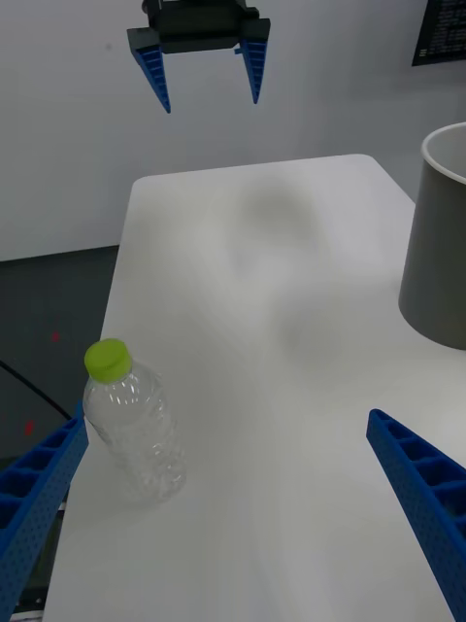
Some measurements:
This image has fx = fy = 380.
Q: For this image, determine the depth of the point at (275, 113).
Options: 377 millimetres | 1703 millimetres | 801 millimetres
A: 1703 millimetres
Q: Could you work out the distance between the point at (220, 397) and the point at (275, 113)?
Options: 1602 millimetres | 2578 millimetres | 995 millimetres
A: 1602 millimetres
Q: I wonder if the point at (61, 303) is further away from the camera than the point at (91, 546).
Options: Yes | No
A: Yes
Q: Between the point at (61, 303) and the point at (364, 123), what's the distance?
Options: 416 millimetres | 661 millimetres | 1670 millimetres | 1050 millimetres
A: 1670 millimetres
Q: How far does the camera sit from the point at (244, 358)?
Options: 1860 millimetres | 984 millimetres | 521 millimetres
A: 521 millimetres
